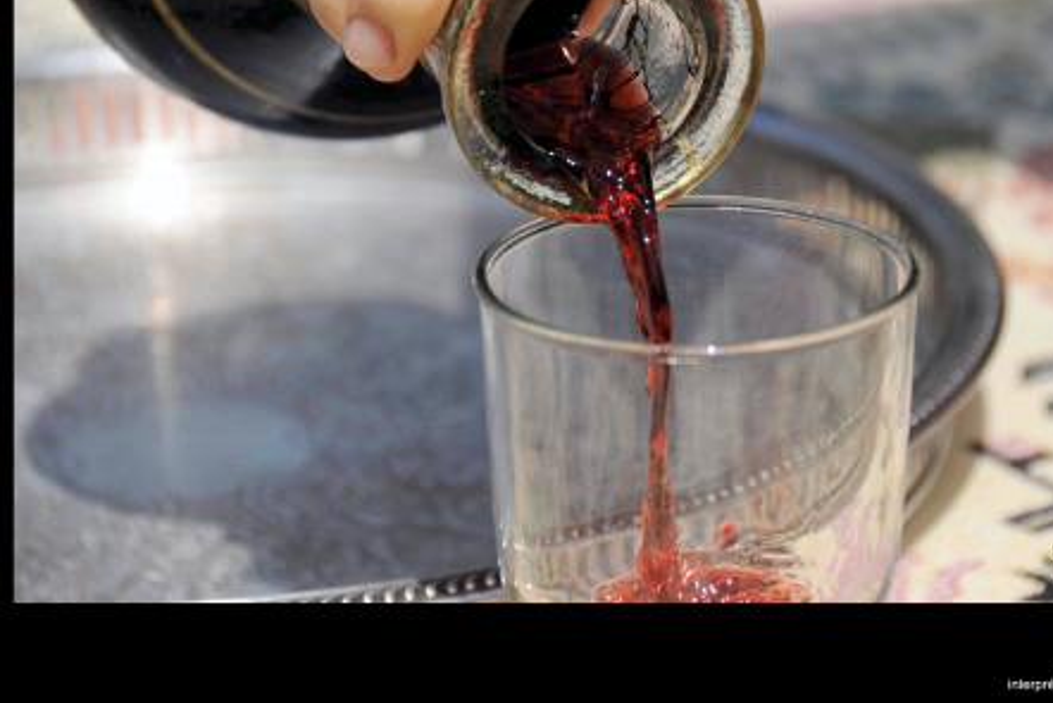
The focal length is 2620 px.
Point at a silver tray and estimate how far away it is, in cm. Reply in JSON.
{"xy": [329, 346], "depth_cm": 66.7}
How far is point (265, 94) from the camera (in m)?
0.543
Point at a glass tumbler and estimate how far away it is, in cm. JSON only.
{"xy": [732, 406], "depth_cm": 41.3}
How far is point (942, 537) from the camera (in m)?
0.546
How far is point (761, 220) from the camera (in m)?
0.453
